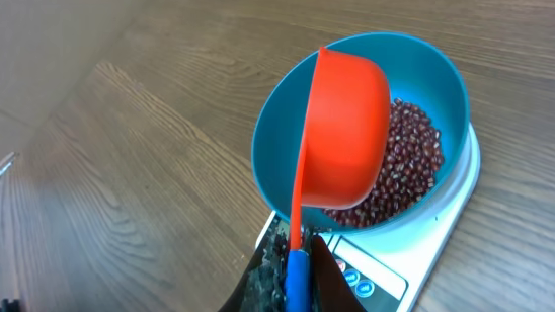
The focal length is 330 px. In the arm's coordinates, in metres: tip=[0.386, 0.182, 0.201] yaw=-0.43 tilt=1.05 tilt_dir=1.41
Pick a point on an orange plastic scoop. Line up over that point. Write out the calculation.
Orange plastic scoop: pixel (347, 137)
Where the gripper would land: (413, 303)
Gap right in the image ~ 0.015 m (as if seen from straight overhead; perspective puts the point's pixel left of the landing spot)
Gap up in the image ~ 0.038 m
Image right, in the arm's axes = (cos(yaw), sin(yaw)) = (cos(-0.43), sin(-0.43)) = (0.909, -0.417)
Image up, in the arm's axes = (-sin(yaw), cos(yaw)) = (0.417, 0.909)
Move = gap right * image right + gap up * image up = 0.015 * (0.909, -0.417) + 0.038 * (0.417, 0.909) = (0.029, 0.028) m
New position = tip + move = (0.386, 0.182) + (0.029, 0.028) = (0.415, 0.210) m
Distance to move = sqrt(0.029**2 + 0.028**2) = 0.040 m
Lined up to begin with (within 0.02 m)? 0.040 >= 0.02, so no
